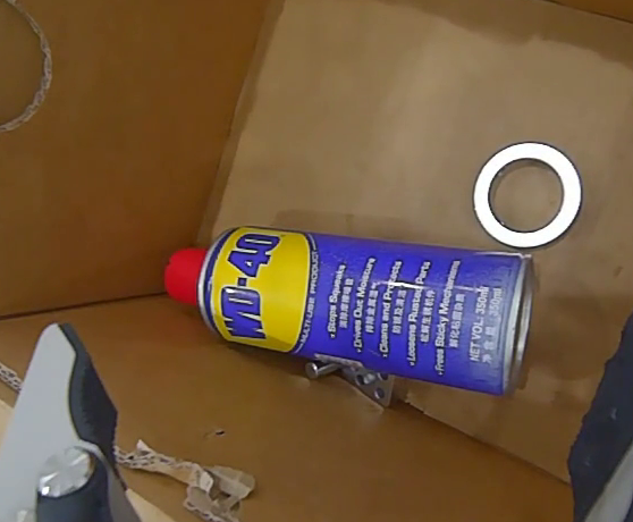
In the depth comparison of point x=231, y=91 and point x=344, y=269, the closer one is point x=344, y=269.
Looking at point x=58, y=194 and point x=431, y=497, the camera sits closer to point x=431, y=497.
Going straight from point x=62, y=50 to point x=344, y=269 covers 15 cm.
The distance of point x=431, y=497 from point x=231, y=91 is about 25 cm.
